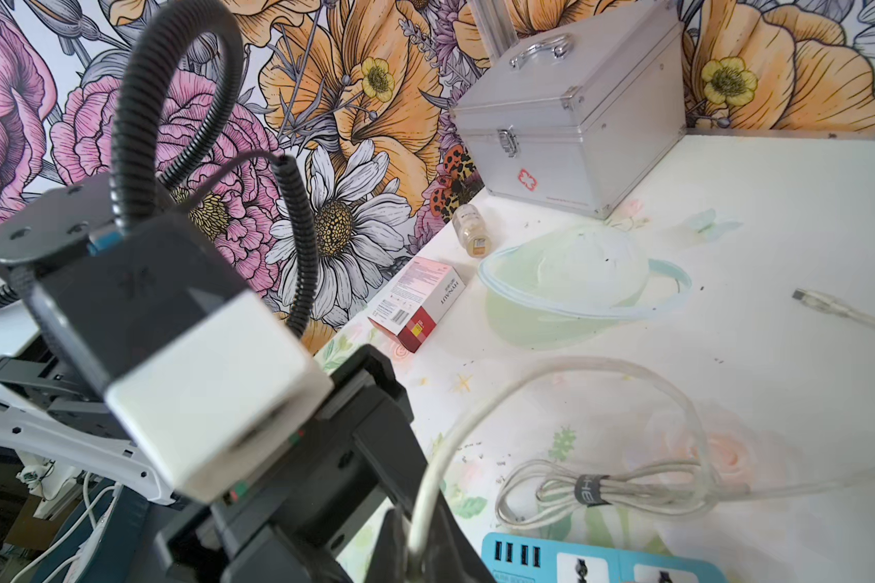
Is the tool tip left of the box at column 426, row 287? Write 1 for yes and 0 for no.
1
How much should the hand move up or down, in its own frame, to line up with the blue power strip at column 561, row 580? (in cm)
down: 18.3
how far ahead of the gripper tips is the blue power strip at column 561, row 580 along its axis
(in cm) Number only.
8.8
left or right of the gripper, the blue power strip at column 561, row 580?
right
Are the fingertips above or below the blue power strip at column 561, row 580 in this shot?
above
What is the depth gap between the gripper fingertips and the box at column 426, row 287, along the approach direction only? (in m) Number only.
0.430
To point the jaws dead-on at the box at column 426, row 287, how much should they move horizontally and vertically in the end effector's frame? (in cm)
right: 1.7 / down: 10.1
